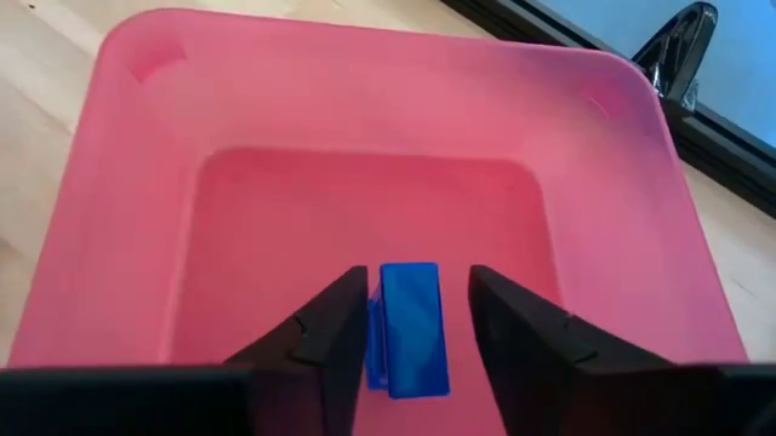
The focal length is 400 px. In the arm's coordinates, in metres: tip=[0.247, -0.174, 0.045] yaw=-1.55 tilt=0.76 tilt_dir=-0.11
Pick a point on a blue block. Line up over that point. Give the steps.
Blue block: at (412, 327)
Where the gripper would land: (424, 282)
Gap right in the image ~ -0.004 m
Gap up in the image ~ -0.012 m
Image right, in the arm's axes = (cos(yaw), sin(yaw)) = (cos(-1.55), sin(-1.55)) = (0.021, -1.000)
Image up, in the arm's axes = (-sin(yaw), cos(yaw)) = (1.000, 0.021)
Move = gap right * image right + gap up * image up = -0.004 * (0.021, -1.000) + (-0.012) * (1.000, 0.021) = (-0.012, 0.004) m
Goal = tip + move = (0.247, -0.174) + (-0.012, 0.004) = (0.235, -0.170) m
Length of the move = sqrt((-0.012)**2 + 0.004**2) = 0.013 m
Lined up already (within 0.02 m)? 0.013 < 0.02, so yes
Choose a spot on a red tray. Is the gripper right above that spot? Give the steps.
Red tray: at (133, 193)
Where the gripper would land: (424, 282)
Gap right in the image ~ -0.091 m
Gap up in the image ~ 0.031 m
Image right, in the arm's axes = (cos(yaw), sin(yaw)) = (cos(-1.55), sin(-1.55)) = (0.021, -1.000)
Image up, in the arm's axes = (-sin(yaw), cos(yaw)) = (1.000, 0.021)
Move = gap right * image right + gap up * image up = -0.091 * (0.021, -1.000) + 0.031 * (1.000, 0.021) = (0.029, 0.092) m
Goal = tip + move = (0.247, -0.174) + (0.029, 0.092) = (0.276, -0.082) m
Length of the move = sqrt(0.029**2 + 0.092**2) = 0.096 m
Lined up (within 0.02 m)? 0.096 >= 0.02, so no
